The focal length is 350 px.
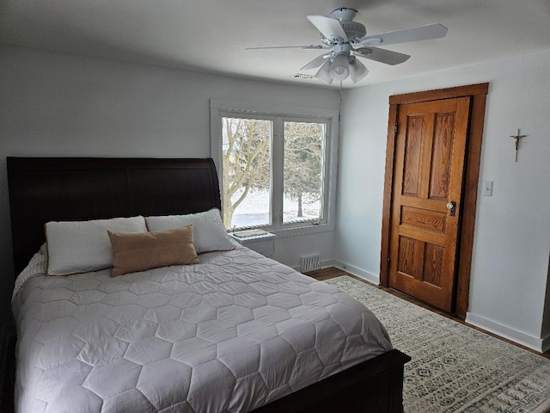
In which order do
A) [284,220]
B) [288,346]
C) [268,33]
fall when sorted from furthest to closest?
[284,220]
[268,33]
[288,346]

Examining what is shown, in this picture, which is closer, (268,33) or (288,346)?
(288,346)

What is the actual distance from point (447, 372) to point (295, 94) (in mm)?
3172

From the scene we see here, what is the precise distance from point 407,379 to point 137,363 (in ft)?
6.14

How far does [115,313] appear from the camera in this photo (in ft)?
5.99

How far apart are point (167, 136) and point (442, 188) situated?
8.96 feet

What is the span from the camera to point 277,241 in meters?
4.33

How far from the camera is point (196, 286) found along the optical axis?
222 cm

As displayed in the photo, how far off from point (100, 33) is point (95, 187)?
1.22 metres

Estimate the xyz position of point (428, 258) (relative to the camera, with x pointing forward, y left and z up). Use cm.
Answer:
(369, -160, -54)

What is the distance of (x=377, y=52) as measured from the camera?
206 centimetres

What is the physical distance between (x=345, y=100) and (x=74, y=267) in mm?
3571

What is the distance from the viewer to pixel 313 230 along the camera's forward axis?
460 centimetres

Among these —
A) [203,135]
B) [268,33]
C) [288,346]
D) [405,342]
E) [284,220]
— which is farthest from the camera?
[284,220]

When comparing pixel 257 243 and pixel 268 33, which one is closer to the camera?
pixel 268 33

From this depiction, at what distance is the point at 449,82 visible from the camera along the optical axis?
11.1ft

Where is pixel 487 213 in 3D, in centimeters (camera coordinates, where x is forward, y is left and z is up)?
(317, -190, -7)

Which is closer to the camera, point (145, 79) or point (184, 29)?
point (184, 29)

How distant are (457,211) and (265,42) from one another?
2.32 m

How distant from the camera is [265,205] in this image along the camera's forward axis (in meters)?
4.26

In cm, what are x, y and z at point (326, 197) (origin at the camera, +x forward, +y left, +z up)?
(472, -69, 12)

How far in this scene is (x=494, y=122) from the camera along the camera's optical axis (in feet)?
10.1

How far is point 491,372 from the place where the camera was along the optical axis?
8.34ft
